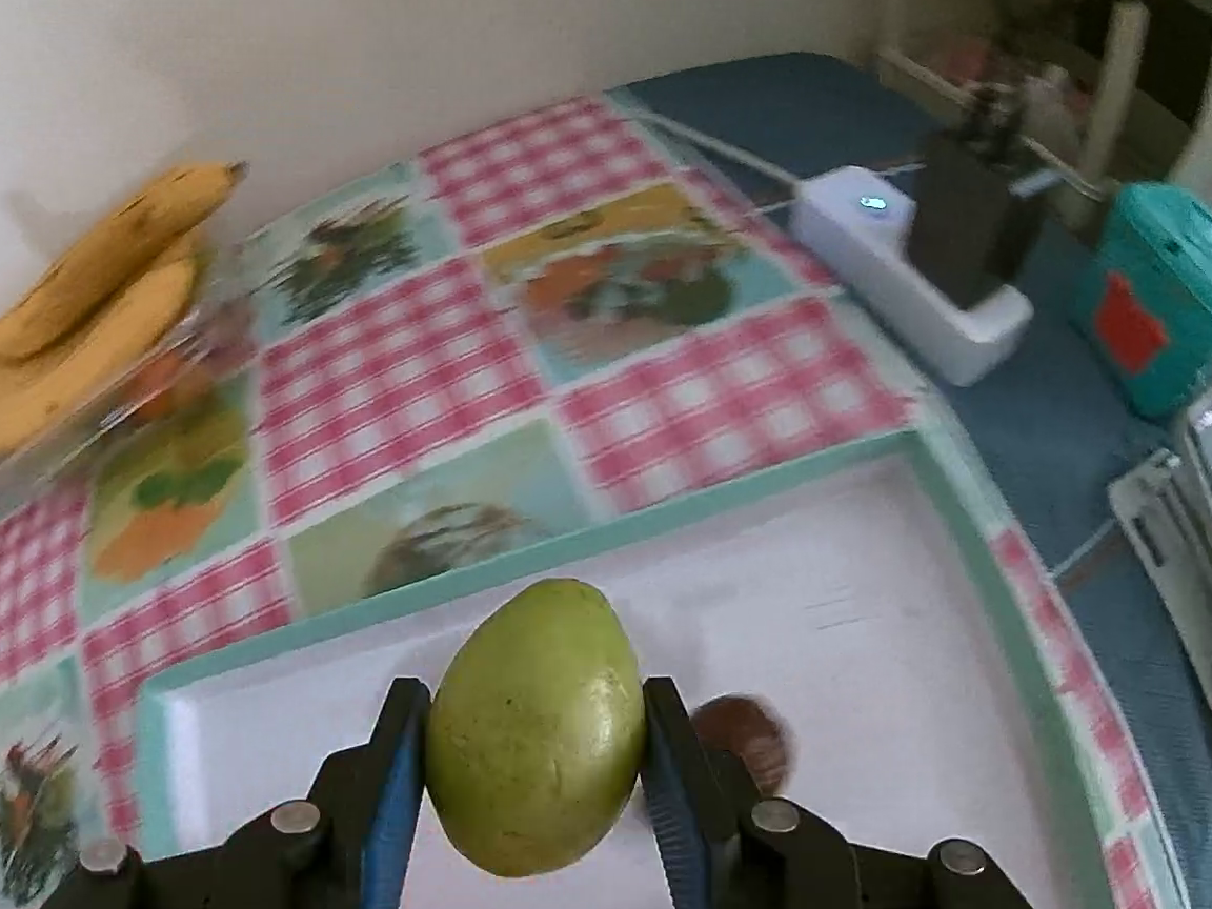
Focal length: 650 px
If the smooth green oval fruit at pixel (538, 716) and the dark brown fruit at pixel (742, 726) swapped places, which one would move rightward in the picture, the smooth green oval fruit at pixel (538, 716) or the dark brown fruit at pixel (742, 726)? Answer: the smooth green oval fruit
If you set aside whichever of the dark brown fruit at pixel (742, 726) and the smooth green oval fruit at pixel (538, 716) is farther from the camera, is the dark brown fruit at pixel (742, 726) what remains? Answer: no
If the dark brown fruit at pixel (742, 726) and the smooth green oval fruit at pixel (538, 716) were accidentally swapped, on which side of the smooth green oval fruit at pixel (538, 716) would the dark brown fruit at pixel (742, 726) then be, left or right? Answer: left
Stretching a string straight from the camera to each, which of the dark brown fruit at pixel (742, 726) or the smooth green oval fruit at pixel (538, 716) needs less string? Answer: the smooth green oval fruit
